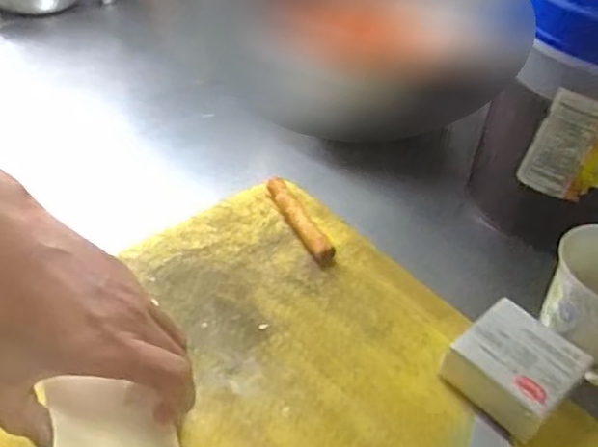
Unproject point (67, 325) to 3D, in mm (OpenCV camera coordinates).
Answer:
(-125, 55, 337)

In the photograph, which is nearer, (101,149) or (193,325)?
(193,325)

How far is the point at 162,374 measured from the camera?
34.4cm

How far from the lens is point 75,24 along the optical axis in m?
0.884

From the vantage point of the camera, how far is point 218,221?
0.570 meters

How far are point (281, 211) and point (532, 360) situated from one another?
0.250 m

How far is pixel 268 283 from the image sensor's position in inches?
20.42

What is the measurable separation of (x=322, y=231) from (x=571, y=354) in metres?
0.224

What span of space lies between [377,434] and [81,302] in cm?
21.7

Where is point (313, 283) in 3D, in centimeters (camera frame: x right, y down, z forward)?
(1.3, 5.1, 52.3)

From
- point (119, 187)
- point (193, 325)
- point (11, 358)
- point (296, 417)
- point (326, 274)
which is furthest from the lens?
point (119, 187)

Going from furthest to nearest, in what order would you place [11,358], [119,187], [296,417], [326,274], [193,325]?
[119,187], [326,274], [193,325], [296,417], [11,358]

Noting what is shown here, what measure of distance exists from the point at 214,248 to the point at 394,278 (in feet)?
0.519

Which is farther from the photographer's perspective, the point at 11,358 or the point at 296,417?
the point at 296,417

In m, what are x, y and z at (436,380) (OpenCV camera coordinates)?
(0.102, 0.116, 0.462)

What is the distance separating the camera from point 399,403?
0.447 meters

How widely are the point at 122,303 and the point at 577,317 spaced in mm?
322

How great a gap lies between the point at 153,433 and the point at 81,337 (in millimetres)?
84

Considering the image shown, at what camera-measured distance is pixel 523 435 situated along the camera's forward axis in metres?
0.425

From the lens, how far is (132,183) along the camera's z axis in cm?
81.7

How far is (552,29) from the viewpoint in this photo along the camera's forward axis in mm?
578

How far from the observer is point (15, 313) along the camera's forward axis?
333mm

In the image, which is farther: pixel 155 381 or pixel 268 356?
pixel 268 356
